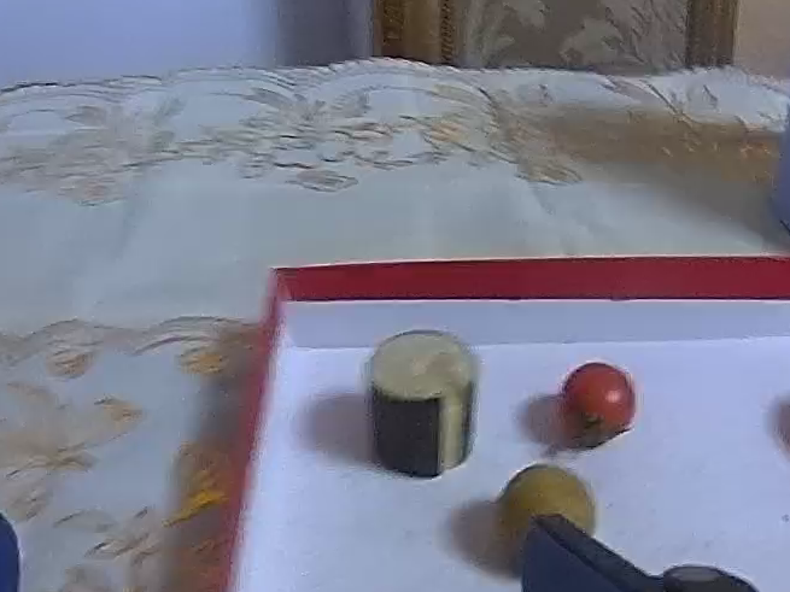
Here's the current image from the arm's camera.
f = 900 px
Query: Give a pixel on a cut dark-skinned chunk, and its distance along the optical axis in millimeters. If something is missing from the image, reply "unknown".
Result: (x=420, y=404), 265 mm
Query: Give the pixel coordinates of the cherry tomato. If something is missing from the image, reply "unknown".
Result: (x=597, y=394)
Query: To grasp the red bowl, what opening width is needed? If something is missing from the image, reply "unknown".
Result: unknown
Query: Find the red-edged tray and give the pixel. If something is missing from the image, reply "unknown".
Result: (x=609, y=277)
